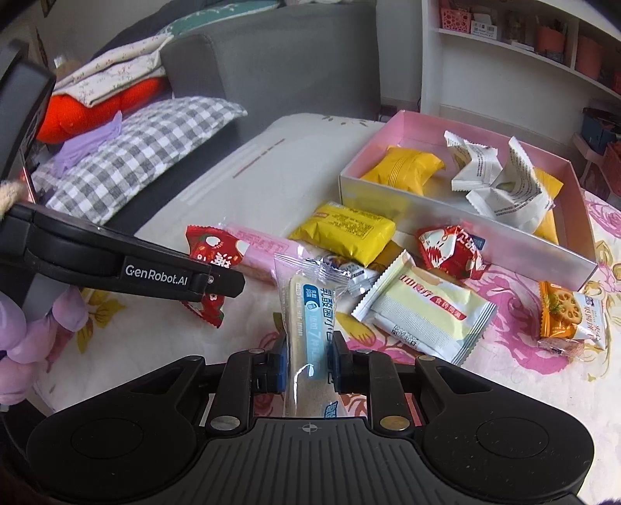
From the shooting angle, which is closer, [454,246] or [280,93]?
[454,246]

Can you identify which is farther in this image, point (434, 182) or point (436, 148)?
point (436, 148)

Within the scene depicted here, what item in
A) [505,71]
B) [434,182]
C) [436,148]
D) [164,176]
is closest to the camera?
[434,182]

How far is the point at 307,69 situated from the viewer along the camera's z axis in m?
0.60

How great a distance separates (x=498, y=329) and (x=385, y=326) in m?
0.09

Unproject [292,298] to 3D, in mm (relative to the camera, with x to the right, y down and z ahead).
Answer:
(-9, 14, 133)

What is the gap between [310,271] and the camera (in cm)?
14.7

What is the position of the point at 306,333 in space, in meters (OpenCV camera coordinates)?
(-0.002, 0.028, 0.122)

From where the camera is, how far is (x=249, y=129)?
54.1 centimetres

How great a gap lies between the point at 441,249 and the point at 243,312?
0.17m

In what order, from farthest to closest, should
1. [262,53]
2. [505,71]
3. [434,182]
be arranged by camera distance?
1. [505,71]
2. [262,53]
3. [434,182]

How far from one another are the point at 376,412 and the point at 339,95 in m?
0.90

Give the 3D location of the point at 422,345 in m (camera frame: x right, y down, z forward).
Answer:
(0.073, 0.051, 0.177)

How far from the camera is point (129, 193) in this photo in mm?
335

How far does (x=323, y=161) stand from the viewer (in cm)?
35.1

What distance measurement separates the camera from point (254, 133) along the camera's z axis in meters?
0.56

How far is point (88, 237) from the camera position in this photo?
73 millimetres

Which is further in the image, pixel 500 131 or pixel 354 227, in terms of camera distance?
pixel 500 131

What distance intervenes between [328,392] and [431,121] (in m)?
0.37

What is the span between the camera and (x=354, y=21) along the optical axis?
0.67m

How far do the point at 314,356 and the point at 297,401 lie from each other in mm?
20

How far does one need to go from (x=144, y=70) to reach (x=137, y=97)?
62mm

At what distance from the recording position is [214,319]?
0.639ft
